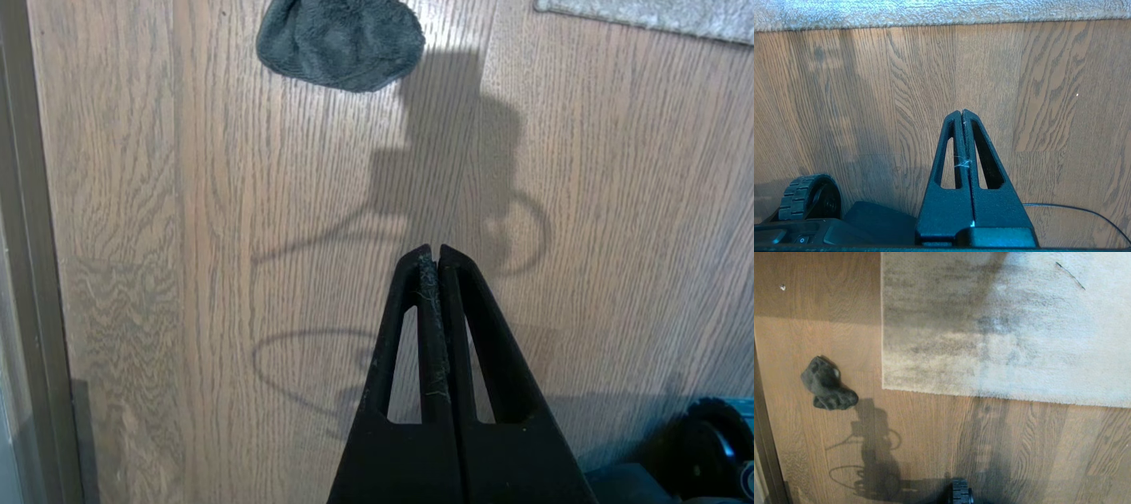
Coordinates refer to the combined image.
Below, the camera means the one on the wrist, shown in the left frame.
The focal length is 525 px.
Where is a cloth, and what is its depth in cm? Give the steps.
Pixel: (341, 39)
Edge pixels: (256, 43), (424, 43)
Apparent size = 424 - 256 = 168 px
Actual size ≈ 13.1 cm
Distance = focal length · actual size / apparent size = 525 · 13.1 / 168 = 40.9 cm
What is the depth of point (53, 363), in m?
0.536
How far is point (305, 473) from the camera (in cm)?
61.0
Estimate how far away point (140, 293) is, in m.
0.522
